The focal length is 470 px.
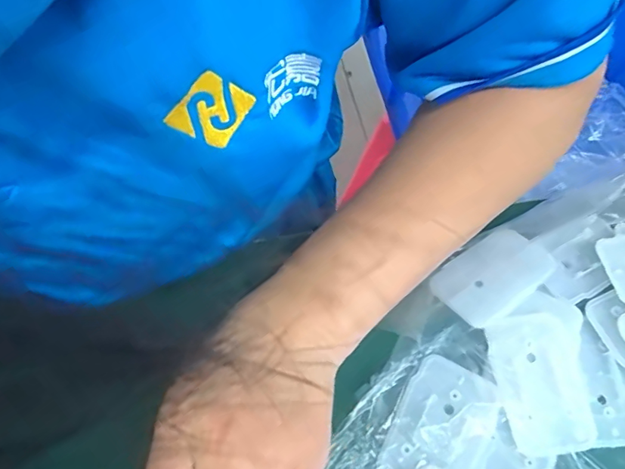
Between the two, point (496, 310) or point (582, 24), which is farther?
point (496, 310)

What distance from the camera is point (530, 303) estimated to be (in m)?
0.266

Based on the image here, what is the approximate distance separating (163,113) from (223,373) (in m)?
0.106

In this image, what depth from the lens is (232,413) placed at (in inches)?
7.20

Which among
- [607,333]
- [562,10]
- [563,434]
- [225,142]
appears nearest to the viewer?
[225,142]

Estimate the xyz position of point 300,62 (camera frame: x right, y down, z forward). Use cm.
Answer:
(-0.5, -6.4, 17.5)

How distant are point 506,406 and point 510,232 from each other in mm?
102

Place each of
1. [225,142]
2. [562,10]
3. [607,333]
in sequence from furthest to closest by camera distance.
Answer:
1. [607,333]
2. [562,10]
3. [225,142]

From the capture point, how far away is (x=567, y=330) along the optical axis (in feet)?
0.855

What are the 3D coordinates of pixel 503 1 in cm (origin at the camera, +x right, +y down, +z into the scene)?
(8.1, -9.9, 19.9)

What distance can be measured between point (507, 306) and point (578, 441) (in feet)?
0.241

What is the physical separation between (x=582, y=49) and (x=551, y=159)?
68 mm

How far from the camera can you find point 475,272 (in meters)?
0.274

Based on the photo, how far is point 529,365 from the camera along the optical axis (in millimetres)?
250

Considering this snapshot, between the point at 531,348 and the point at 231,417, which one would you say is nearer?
the point at 231,417

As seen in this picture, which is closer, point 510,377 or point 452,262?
point 510,377

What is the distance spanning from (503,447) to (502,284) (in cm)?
8.7

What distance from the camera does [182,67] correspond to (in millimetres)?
144

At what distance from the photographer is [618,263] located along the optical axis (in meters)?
0.268

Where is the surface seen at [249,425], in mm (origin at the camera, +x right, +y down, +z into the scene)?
(-24, 74, 181)

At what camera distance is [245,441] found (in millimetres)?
178

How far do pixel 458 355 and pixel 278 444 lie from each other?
115mm

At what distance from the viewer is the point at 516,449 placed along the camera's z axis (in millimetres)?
232
